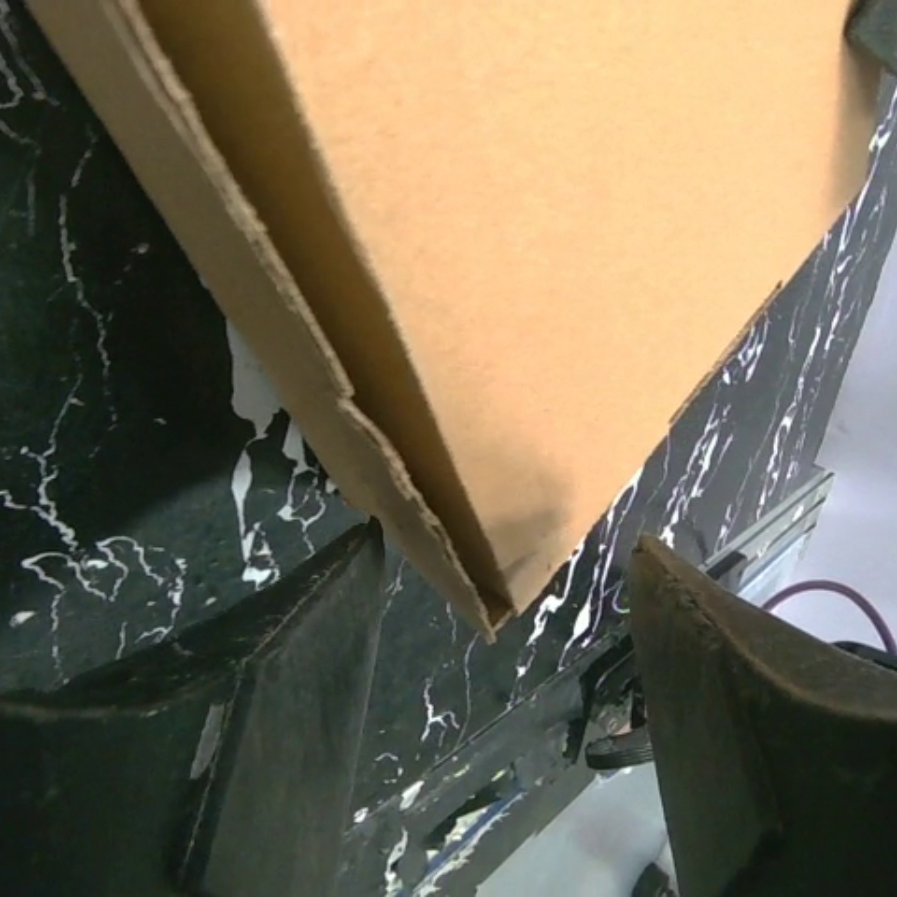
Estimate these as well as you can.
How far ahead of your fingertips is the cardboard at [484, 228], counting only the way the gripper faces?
0.6 centimetres

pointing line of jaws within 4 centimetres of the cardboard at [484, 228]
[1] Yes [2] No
2

